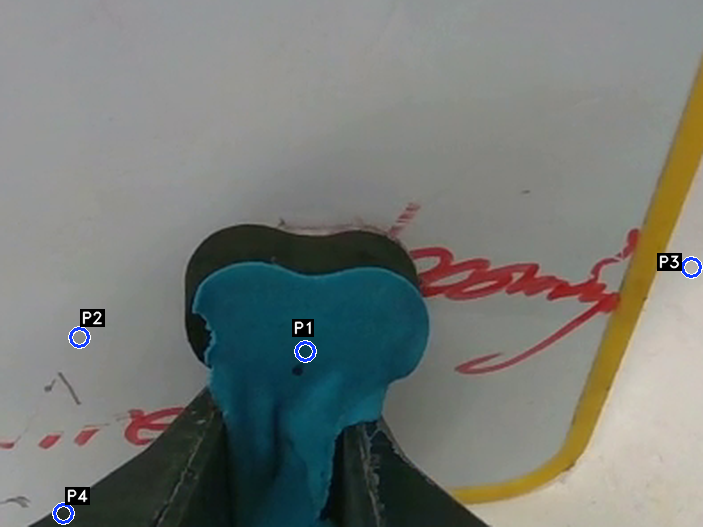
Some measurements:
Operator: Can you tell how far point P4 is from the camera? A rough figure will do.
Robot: Approx. 8 centimetres
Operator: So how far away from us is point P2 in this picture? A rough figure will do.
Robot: Approx. 14 centimetres
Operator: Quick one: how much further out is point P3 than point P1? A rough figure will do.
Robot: Approx. 11 centimetres
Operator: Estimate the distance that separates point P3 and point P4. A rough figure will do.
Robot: Approx. 20 centimetres
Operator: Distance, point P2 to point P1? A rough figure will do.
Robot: Approx. 5 centimetres
